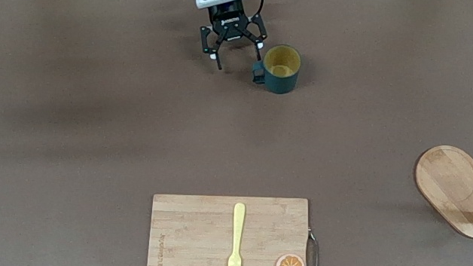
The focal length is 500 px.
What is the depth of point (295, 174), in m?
1.09
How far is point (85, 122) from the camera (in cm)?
114.5
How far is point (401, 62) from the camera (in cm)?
118.1
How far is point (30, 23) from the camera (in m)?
1.24
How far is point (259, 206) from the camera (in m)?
1.05
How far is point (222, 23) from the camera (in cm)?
111.9
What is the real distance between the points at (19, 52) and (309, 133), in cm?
72.8
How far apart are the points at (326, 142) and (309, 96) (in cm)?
11.6
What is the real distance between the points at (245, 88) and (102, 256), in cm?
48.7
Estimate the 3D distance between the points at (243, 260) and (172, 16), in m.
0.61
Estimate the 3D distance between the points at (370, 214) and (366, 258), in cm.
9.1
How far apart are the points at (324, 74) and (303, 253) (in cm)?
41.6
